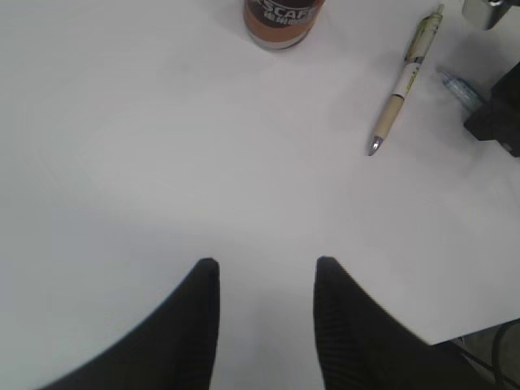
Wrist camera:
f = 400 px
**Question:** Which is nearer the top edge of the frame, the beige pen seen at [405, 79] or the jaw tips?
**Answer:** the beige pen seen at [405, 79]

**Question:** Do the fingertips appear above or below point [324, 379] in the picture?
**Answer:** above

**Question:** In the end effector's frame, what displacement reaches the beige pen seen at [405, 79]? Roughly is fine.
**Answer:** right: 12 cm, then up: 3 cm, then forward: 25 cm

